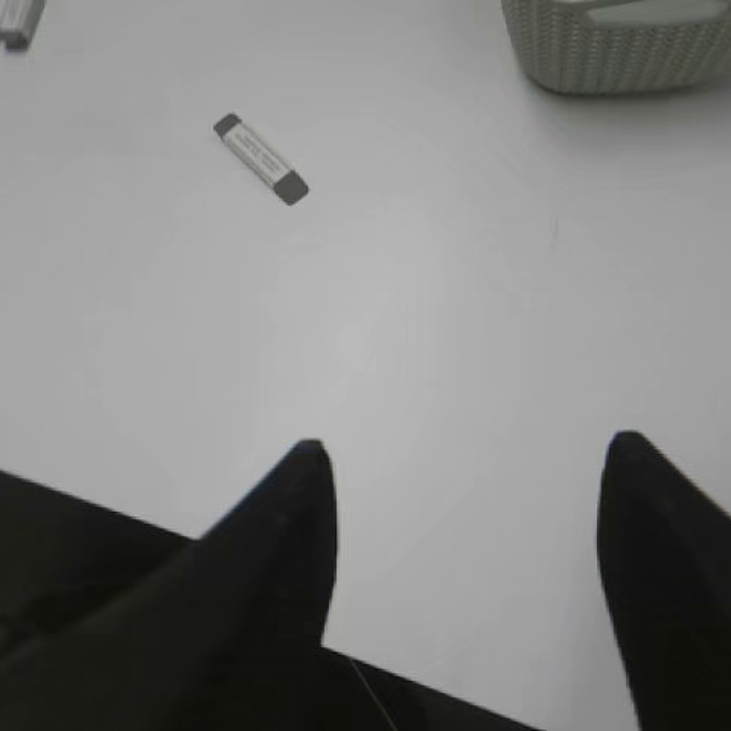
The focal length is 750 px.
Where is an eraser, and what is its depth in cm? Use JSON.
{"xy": [258, 156], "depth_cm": 41.4}
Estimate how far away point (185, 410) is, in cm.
38.0
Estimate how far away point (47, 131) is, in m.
0.441
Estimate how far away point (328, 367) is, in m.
0.383
